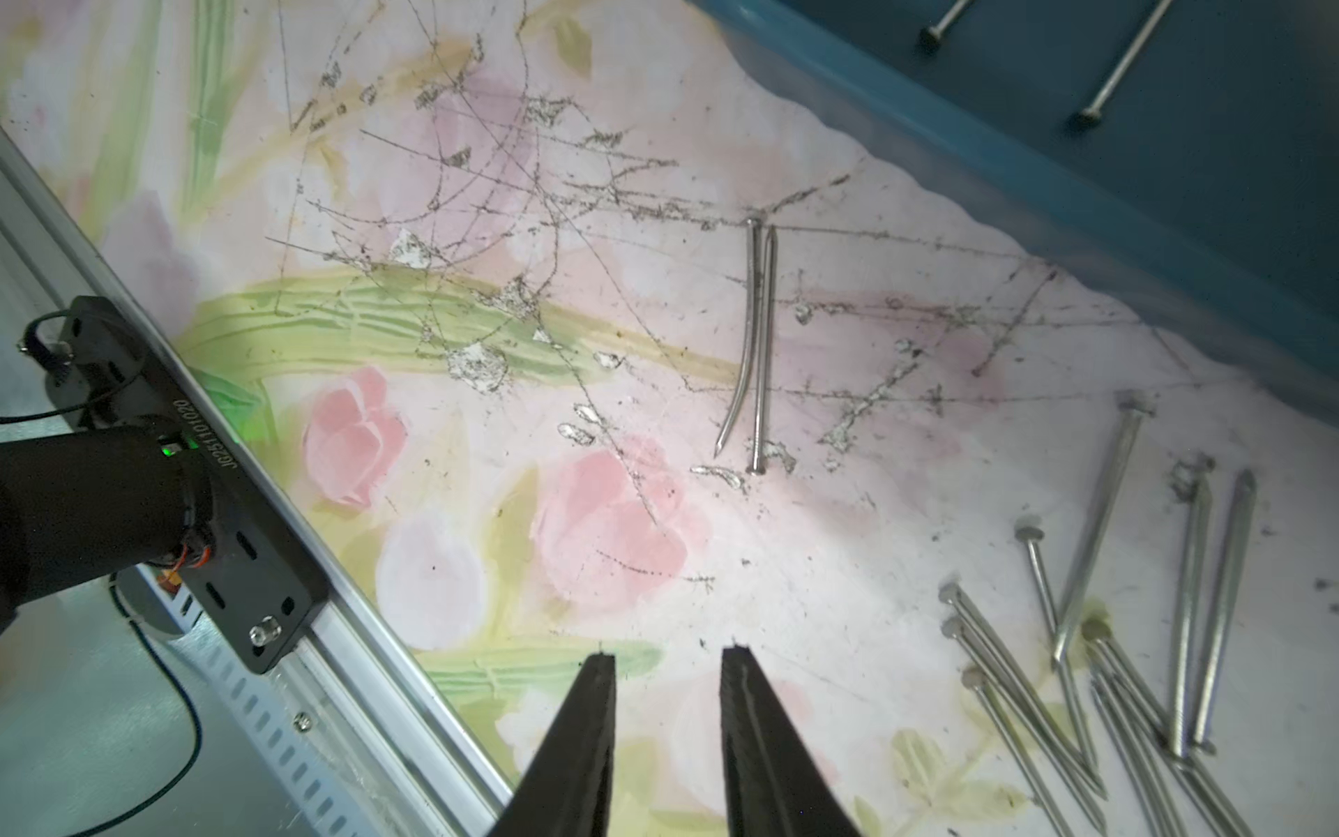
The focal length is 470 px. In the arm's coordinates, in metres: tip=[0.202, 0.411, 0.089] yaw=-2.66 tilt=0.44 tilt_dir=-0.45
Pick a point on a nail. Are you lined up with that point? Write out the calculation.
Nail: pixel (973, 678)
Going straight down, the gripper lands at: (723, 536)
Gap right in the picture: about 0.080 m
Gap up in the picture: about -0.033 m
Picture right, in the arm's axes = (cos(yaw), sin(yaw)) = (cos(-2.66), sin(-2.66)) = (-0.886, -0.463)
Picture up, in the arm's axes = (-sin(yaw), cos(yaw)) = (0.463, -0.886)
Move = gap right * picture right + gap up * picture up = 0.080 * (-0.886, -0.463) + (-0.033) * (0.463, -0.886) = (-0.086, -0.008) m
New position = tip + move = (0.202, 0.411) + (-0.086, -0.008) = (0.116, 0.403) m
Distance to move = sqrt((-0.086)^2 + (-0.008)^2) = 0.086 m
Lined up (within 0.02 m)? 0.086 >= 0.02, so no
